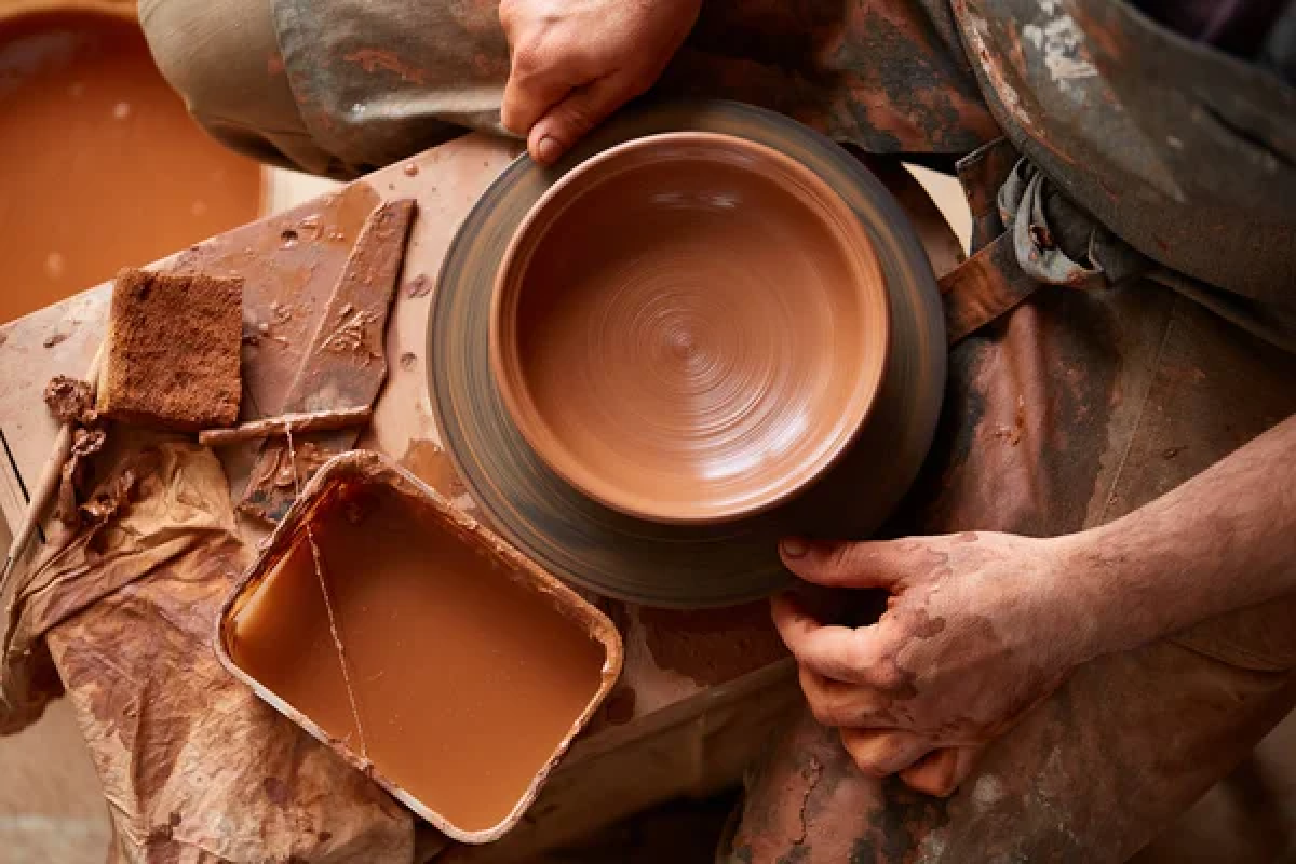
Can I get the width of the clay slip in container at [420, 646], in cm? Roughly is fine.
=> Close to 15 cm.
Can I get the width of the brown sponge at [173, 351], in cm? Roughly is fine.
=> Close to 7 cm.
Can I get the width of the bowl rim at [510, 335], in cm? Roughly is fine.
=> Close to 21 cm.
